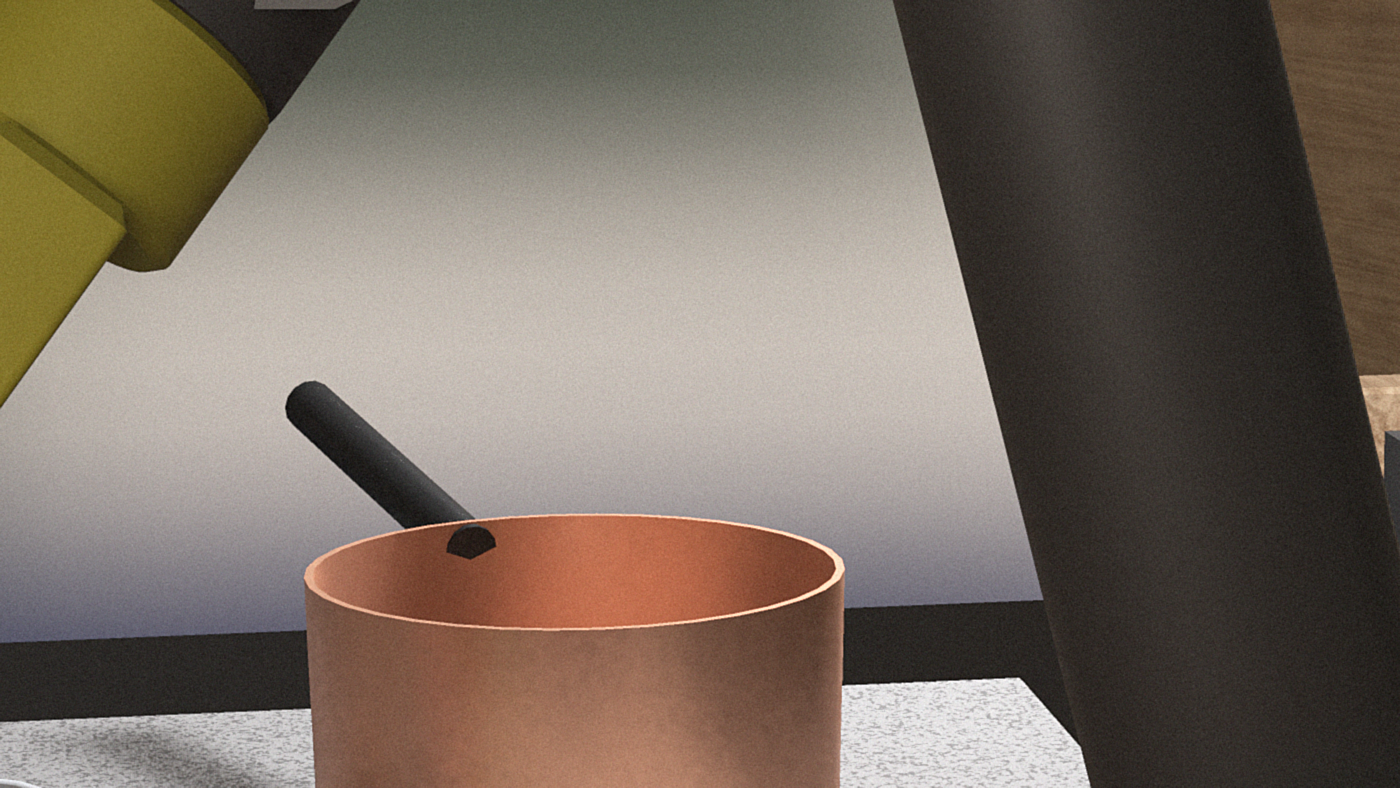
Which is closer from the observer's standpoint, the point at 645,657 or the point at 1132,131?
the point at 1132,131

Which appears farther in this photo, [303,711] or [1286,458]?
[303,711]

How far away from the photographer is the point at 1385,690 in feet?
2.864

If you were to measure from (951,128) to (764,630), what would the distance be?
697mm

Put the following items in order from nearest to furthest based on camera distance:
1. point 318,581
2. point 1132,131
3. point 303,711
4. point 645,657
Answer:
point 1132,131, point 645,657, point 318,581, point 303,711

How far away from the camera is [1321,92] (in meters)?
5.793

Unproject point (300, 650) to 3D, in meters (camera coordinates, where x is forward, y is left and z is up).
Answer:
(5.726, 0.524, -0.337)

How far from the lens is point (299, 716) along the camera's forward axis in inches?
73.53

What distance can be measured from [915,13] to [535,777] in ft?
2.310

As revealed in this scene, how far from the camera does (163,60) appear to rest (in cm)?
94.1

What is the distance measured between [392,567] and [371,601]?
0.017 m

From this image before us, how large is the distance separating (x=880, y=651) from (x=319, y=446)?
3.907 m

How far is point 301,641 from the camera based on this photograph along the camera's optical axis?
577.6cm

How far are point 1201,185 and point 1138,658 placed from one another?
3.79 inches

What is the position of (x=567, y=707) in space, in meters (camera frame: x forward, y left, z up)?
(1.524, 0.046, -0.110)

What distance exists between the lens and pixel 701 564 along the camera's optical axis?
170.2 centimetres

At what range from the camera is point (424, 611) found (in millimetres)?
1695

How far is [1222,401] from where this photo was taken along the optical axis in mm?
855

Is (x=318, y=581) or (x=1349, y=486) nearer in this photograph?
(x=1349, y=486)

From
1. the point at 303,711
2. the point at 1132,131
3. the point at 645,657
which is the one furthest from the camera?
the point at 303,711

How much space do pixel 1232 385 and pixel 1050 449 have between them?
0.131ft

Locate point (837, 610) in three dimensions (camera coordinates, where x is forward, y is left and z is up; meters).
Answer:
(1.594, -0.050, -0.079)

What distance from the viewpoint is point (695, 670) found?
60.31 inches
